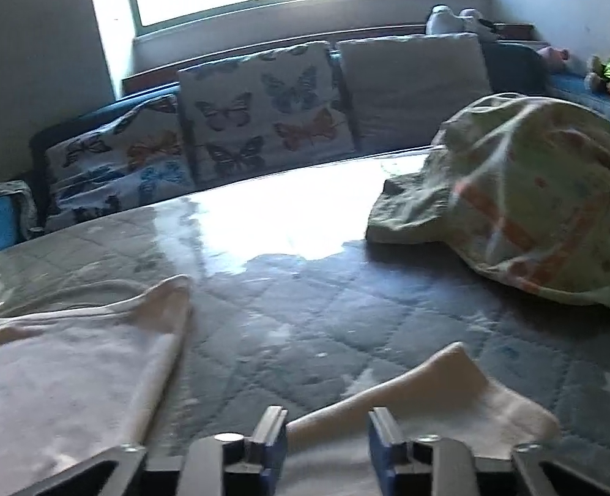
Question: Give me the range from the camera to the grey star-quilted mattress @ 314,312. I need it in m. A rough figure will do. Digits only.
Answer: 0.31

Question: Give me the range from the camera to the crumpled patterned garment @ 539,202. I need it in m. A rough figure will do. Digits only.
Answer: 0.29

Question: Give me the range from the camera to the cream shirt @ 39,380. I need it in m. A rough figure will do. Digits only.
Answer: 0.29

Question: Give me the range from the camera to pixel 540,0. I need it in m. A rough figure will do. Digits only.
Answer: 1.87

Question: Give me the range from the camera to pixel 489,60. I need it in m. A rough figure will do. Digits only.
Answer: 1.77

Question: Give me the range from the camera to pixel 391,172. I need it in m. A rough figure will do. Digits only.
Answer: 0.52

